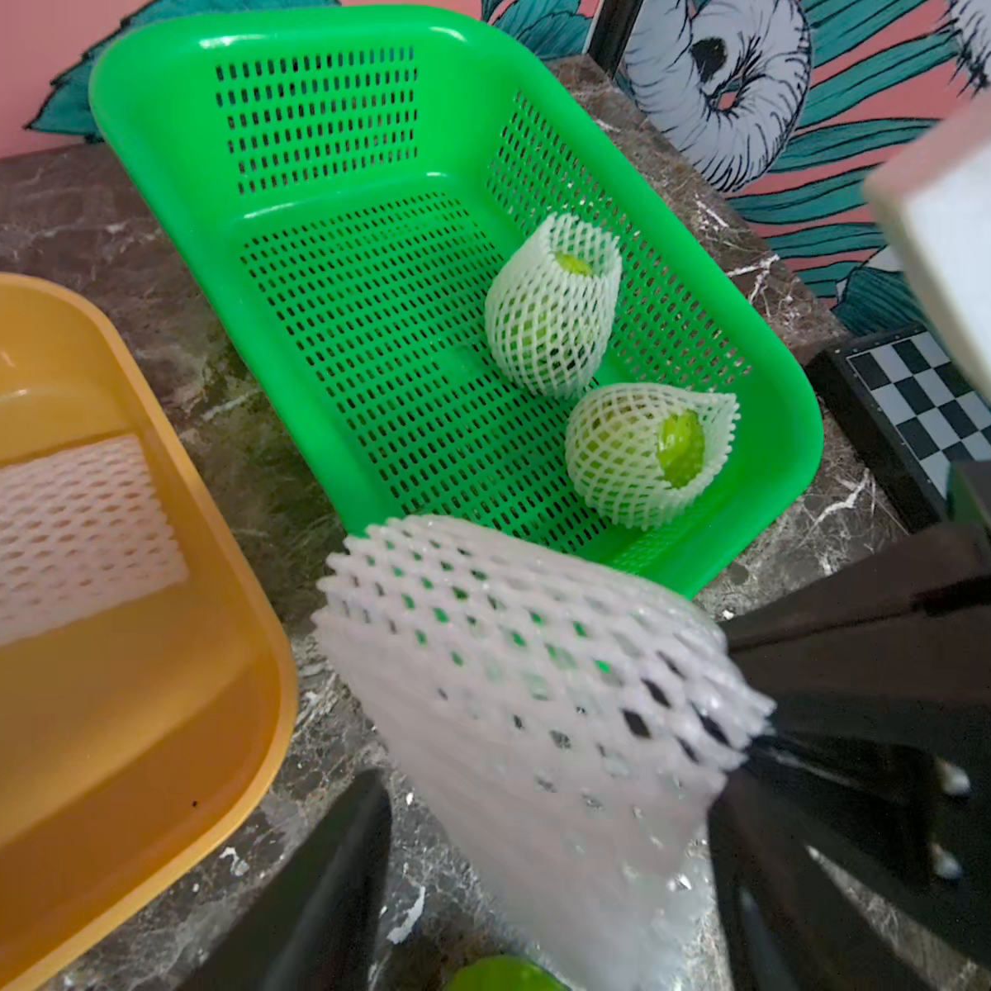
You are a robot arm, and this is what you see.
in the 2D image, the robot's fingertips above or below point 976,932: above
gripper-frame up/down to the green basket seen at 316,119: 0.12 m up
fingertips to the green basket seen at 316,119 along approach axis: 0.35 m
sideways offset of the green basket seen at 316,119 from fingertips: 0.15 m left
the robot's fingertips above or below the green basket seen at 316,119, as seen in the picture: below
